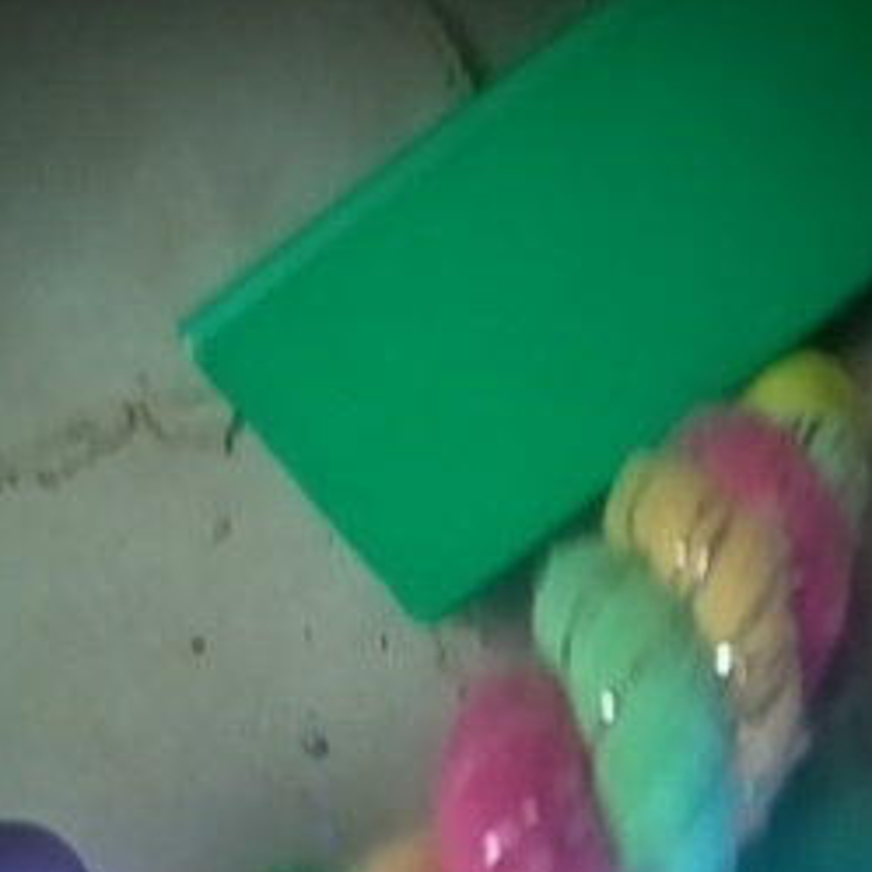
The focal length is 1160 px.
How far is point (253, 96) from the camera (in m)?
0.108
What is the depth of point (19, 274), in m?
0.110
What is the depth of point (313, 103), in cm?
10.8
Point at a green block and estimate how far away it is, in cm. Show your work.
Position in the image: (681, 183)
Endpoints: (505, 78), (742, 382)
Apparent span = √((742 - 505)² + (382 - 78)²) = 385 px
Physical span ≈ 2.8 cm
Depth = focal length × physical span / apparent span = 1160 × 2.8 / 385 = 8.4 cm
